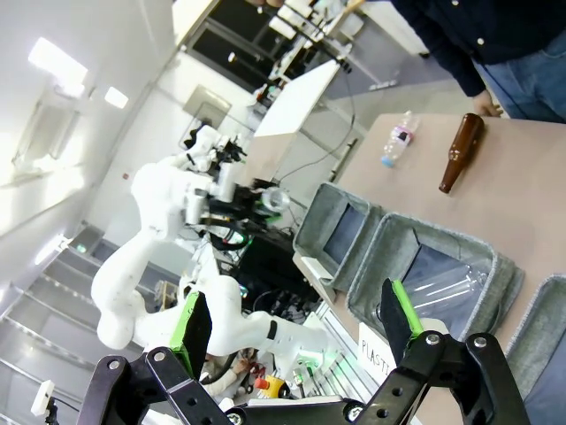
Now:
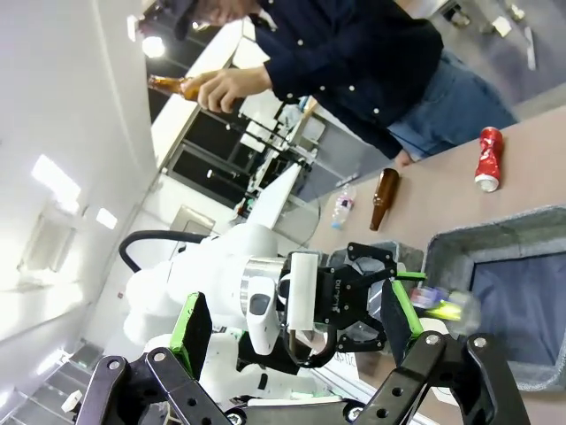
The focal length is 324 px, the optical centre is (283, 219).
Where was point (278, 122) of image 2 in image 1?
[313, 10]
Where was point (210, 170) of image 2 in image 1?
[233, 53]
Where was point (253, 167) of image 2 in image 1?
[279, 53]
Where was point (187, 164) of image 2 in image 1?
[209, 43]
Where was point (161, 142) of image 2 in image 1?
[182, 20]
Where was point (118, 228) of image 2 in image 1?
[128, 107]
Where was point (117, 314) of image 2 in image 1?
[121, 195]
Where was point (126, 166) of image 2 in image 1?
[140, 44]
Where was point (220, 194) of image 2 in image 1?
[240, 76]
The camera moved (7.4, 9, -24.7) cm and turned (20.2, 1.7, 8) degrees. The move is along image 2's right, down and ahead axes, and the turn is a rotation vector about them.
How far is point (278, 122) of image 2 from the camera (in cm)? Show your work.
Match in image 1: (313, 10)
Lens distortion: too large to triangulate
Depth by eye ≈ 509.0 cm
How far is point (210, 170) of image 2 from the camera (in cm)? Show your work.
Match in image 1: (233, 53)
Lens distortion: too large to triangulate
Depth by eye ≈ 558.8 cm
